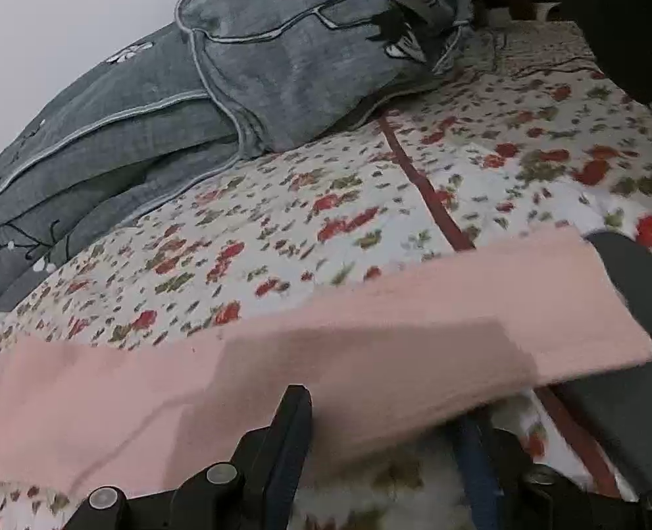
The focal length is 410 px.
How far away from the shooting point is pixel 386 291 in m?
0.16

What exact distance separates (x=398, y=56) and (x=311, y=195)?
0.571 feet

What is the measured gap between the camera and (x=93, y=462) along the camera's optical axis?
151 millimetres

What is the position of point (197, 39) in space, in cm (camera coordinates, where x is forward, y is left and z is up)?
(38.4, 14.9, 24.8)

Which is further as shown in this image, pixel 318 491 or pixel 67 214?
pixel 67 214

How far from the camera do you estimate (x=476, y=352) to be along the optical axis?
0.11 meters

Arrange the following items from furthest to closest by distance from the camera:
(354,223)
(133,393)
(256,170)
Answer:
(256,170) → (354,223) → (133,393)

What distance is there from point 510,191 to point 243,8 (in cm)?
33.6

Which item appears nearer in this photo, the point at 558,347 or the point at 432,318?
the point at 558,347

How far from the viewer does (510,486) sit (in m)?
0.07

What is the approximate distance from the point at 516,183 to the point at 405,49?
0.700ft

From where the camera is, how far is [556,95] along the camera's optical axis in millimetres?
293

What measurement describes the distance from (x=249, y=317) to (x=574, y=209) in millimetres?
171

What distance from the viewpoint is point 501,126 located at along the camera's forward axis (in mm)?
281

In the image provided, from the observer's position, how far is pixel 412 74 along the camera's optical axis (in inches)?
14.63

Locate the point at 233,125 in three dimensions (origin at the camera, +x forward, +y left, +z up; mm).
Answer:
(424, 104, 154)

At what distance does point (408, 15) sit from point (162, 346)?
1.233 ft

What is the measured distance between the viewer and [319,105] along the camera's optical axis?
0.39m

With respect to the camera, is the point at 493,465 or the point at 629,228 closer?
the point at 493,465

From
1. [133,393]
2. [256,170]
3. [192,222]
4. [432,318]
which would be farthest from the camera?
[256,170]

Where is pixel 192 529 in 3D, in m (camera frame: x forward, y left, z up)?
(0.061, 0.026, -0.047)

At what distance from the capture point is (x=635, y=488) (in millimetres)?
73

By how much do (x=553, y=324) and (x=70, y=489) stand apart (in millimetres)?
215
